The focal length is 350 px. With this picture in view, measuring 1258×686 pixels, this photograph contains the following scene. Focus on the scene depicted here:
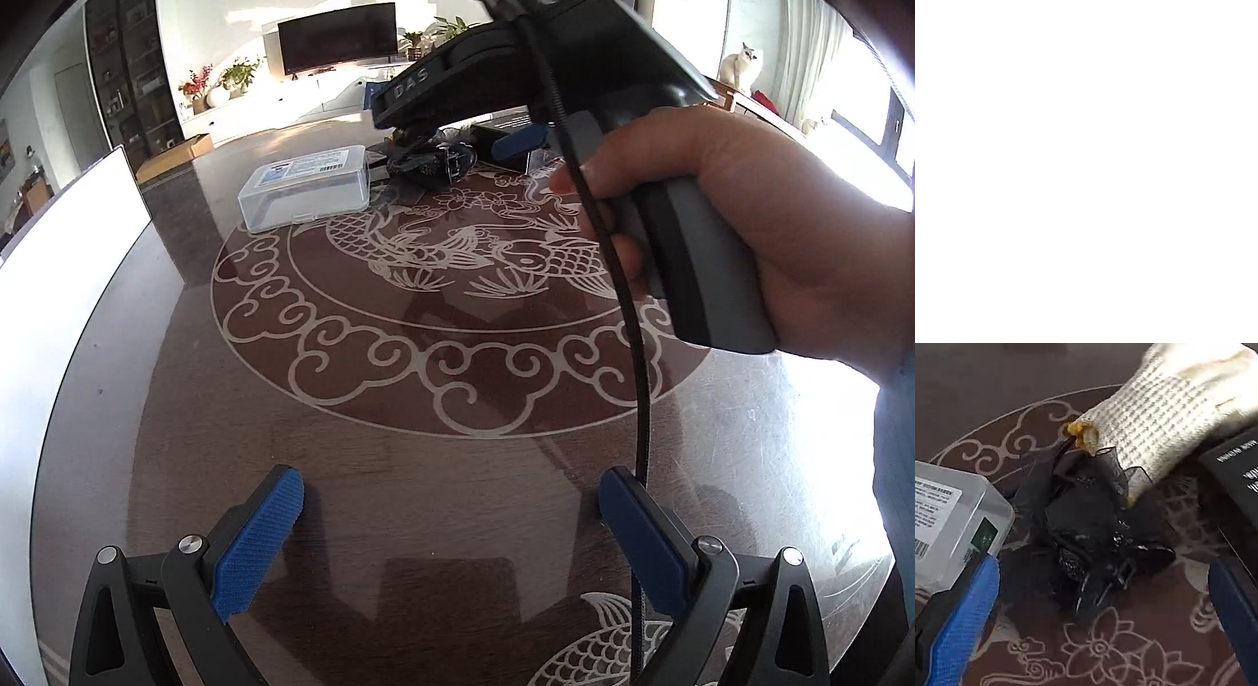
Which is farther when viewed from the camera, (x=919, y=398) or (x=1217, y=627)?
(x=919, y=398)

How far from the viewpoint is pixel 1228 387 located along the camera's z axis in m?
0.14

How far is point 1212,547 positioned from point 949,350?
301 mm

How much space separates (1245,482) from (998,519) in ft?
0.35

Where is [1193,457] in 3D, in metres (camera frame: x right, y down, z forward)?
(0.053, -0.027, 0.165)

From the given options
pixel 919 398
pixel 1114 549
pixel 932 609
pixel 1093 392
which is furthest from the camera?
pixel 919 398

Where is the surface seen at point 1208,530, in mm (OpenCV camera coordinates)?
(53, 8, 146)

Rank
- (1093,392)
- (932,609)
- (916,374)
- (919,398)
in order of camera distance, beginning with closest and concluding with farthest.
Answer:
1. (932,609)
2. (1093,392)
3. (919,398)
4. (916,374)

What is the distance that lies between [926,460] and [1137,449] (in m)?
0.15

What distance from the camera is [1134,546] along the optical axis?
0.12m

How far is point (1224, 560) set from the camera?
10.3 centimetres

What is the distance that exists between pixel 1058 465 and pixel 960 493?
4.6 cm

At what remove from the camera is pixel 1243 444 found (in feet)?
0.40

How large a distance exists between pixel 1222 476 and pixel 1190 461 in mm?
49

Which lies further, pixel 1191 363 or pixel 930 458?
pixel 930 458

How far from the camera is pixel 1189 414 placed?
0.14 m

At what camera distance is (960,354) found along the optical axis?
286 millimetres

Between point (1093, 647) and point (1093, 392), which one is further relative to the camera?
point (1093, 392)

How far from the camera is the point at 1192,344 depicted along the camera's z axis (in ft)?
0.48

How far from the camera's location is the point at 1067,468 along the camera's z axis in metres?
0.15

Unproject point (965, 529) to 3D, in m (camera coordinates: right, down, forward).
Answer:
(-0.051, 0.007, 0.142)

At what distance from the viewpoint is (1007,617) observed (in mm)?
149

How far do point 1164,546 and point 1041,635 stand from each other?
0.211 ft
